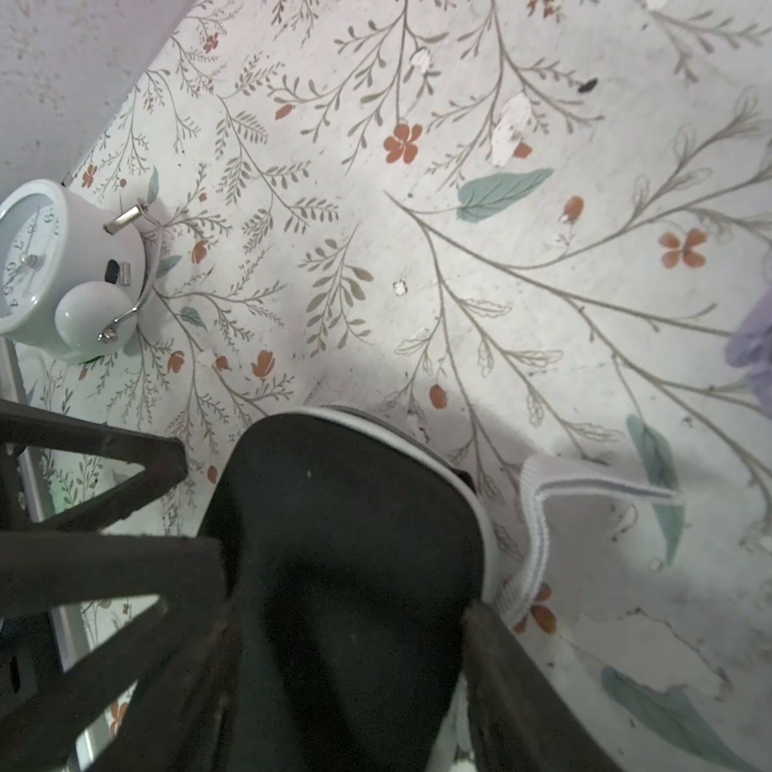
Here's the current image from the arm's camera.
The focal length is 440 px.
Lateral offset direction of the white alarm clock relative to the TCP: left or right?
left
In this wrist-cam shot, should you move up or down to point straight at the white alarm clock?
up
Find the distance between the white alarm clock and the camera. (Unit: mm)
210mm
